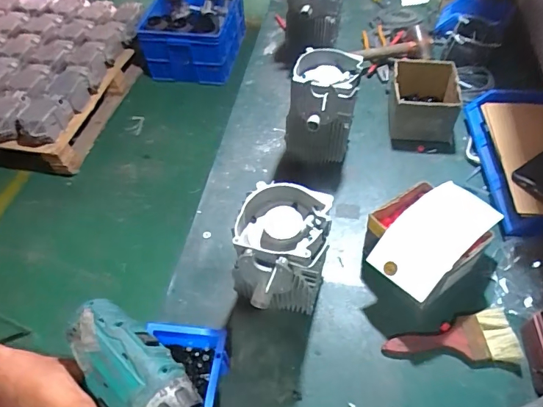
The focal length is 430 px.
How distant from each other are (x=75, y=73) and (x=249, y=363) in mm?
1738

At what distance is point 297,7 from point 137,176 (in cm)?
112.2

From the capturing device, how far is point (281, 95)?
102.1cm

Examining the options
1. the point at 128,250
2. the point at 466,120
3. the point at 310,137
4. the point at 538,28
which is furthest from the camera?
the point at 128,250

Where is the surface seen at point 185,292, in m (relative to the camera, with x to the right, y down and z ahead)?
(-0.144, 0.151, 0.730)

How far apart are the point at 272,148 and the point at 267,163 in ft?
0.128

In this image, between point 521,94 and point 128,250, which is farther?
point 128,250

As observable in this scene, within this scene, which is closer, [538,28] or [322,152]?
[322,152]

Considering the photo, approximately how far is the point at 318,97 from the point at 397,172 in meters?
0.266

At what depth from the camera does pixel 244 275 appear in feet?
1.800

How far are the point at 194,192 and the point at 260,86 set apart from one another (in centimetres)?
83.9

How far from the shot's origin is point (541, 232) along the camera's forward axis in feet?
2.346

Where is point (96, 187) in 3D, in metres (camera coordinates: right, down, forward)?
(-0.730, -0.066, 1.832)

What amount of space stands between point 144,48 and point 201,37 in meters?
0.339

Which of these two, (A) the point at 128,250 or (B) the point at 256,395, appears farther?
(A) the point at 128,250

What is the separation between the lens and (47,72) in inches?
77.79

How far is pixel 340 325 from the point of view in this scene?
679mm

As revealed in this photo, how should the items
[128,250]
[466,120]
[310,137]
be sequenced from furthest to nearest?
[128,250] > [466,120] > [310,137]

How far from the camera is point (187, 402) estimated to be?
1.068ft

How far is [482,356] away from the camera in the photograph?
62.4cm

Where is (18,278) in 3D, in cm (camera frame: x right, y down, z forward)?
(-101.9, 30.1, 178.2)

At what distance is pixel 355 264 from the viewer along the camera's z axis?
75.4 centimetres

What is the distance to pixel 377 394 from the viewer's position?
60.5cm
